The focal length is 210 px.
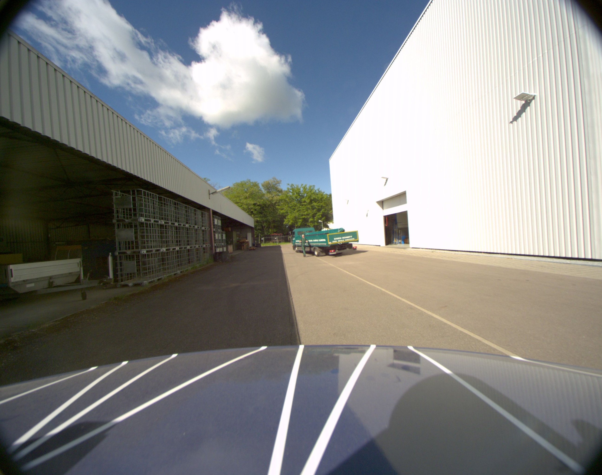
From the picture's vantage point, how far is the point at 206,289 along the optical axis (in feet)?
24.5

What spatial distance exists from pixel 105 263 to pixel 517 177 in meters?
17.1

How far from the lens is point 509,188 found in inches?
341

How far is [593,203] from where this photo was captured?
635cm

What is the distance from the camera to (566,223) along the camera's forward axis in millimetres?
7016

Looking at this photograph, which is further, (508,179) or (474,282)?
(508,179)

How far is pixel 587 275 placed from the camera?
5923 millimetres

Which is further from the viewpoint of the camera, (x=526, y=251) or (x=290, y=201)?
(x=290, y=201)

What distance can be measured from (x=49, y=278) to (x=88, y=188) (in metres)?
9.03

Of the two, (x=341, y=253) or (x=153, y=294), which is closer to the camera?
(x=153, y=294)

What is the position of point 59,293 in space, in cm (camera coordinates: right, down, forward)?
(-689, 152, 601)

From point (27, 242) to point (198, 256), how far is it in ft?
48.5

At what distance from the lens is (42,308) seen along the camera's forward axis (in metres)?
5.90

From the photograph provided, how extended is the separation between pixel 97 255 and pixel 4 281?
125 inches

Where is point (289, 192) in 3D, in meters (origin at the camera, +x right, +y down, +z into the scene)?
(-3.34, -12.82, 56.80)

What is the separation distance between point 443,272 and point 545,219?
396cm

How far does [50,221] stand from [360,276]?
82.6 feet

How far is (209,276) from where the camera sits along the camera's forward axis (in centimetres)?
1005

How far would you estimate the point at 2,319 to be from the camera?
5.08 metres

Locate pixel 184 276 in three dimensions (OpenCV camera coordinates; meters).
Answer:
(-5.67, 1.77, 10.18)

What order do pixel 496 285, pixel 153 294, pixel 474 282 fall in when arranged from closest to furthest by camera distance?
1. pixel 496 285
2. pixel 474 282
3. pixel 153 294

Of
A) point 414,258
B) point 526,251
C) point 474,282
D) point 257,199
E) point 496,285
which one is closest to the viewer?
point 496,285

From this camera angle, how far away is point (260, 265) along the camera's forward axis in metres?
13.0
